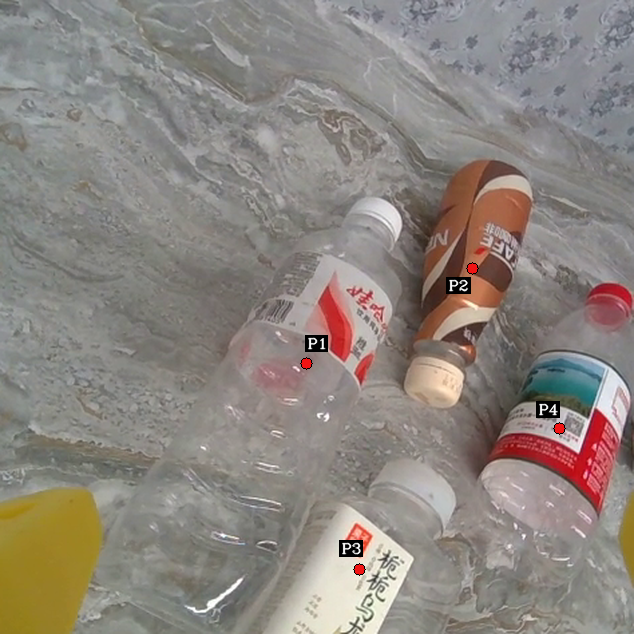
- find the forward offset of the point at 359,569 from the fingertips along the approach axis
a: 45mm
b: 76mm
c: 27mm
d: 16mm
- b: 76mm
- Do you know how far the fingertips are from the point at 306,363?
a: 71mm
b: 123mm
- b: 123mm
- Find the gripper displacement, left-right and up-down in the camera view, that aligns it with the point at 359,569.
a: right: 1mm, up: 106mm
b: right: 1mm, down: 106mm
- b: right: 1mm, down: 106mm
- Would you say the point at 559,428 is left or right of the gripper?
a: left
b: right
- b: right
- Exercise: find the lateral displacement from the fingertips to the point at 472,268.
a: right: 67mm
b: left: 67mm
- a: right: 67mm
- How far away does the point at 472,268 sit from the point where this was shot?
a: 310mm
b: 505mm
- a: 310mm
